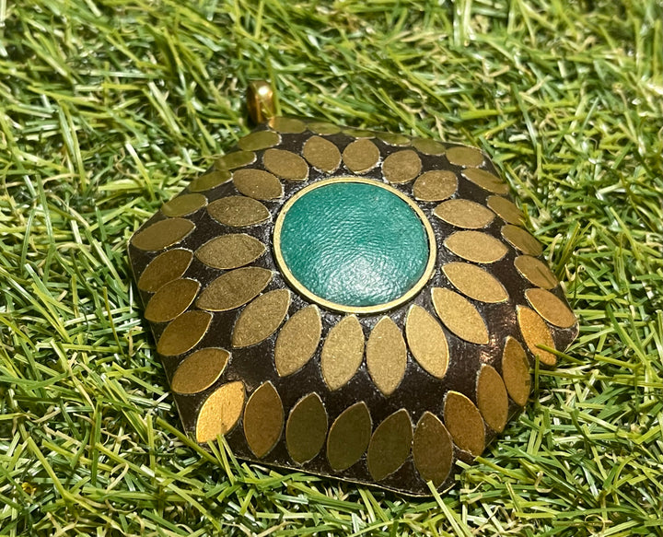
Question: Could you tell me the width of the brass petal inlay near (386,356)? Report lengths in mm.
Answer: 5 mm

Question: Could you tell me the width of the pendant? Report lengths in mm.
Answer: 59 mm

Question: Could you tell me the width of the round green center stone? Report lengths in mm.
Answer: 21 mm

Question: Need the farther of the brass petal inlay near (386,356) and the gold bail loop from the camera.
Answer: the gold bail loop

